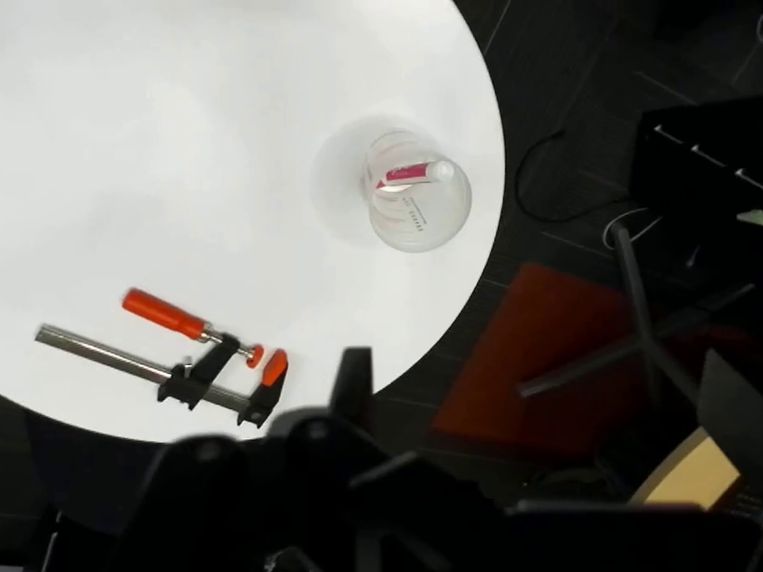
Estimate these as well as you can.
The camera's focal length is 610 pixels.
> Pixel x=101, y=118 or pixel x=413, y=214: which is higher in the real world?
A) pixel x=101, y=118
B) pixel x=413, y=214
B)
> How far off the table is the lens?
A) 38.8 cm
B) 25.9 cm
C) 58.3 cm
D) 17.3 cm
C)
